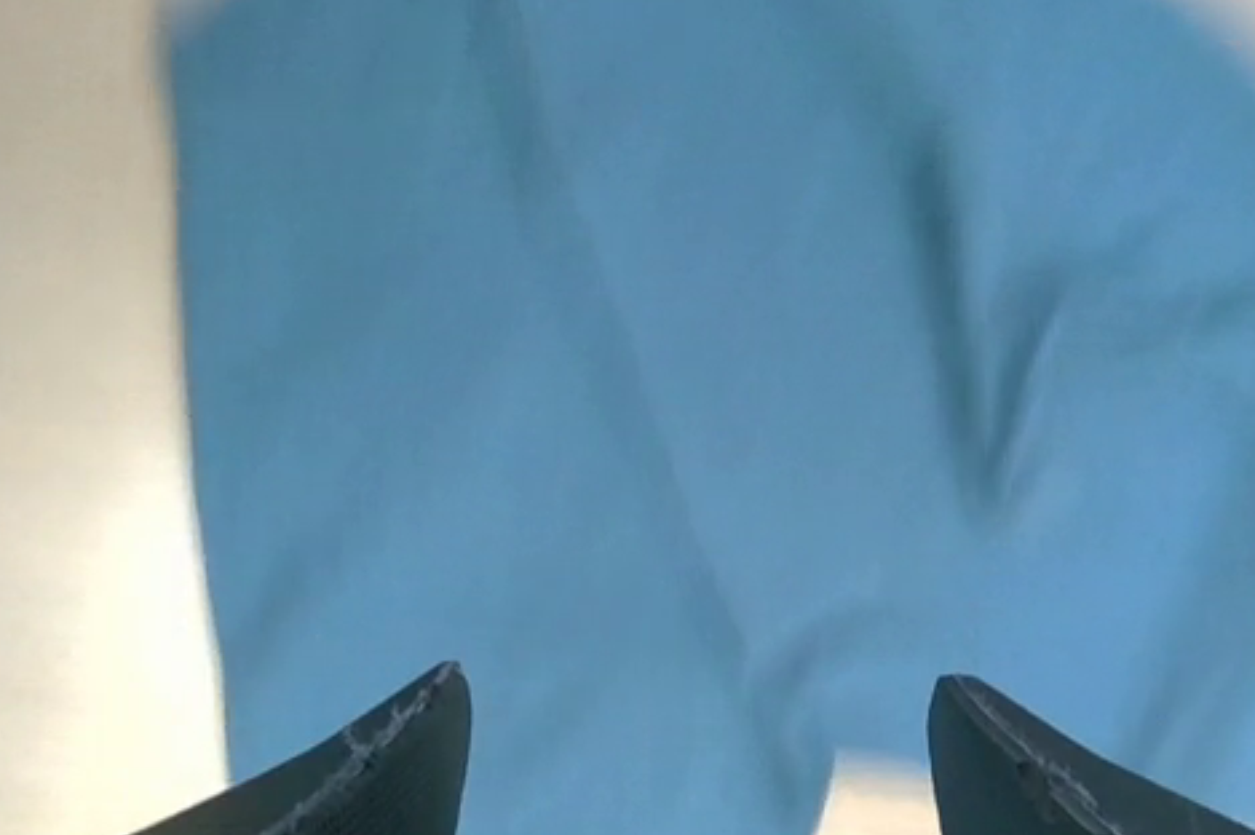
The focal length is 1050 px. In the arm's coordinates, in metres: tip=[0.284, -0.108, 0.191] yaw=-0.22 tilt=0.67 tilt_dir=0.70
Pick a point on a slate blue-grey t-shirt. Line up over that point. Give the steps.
Slate blue-grey t-shirt: at (737, 325)
Going straight down, the gripper lands at: (434, 419)
Gap right in the picture ≈ 0.098 m
Gap up in the picture ≈ 0.022 m
Picture right, in the arm's axes = (cos(yaw), sin(yaw)) = (cos(-0.22), sin(-0.22)) = (0.976, -0.218)
Picture up, in the arm's axes = (-sin(yaw), cos(yaw)) = (0.218, 0.976)
Move = gap right × picture right + gap up × picture up = 0.098 × (0.976, -0.218) + 0.022 × (0.218, 0.976) = (0.100, 0.000) m
New position = tip + move = (0.284, -0.108) + (0.100, 0.000) = (0.384, -0.108) m
Length of the move = √(0.100² + 0.000²) = 0.100 m
Lined up to begin with (within 0.02 m)? 0.100 ≥ 0.02, so no
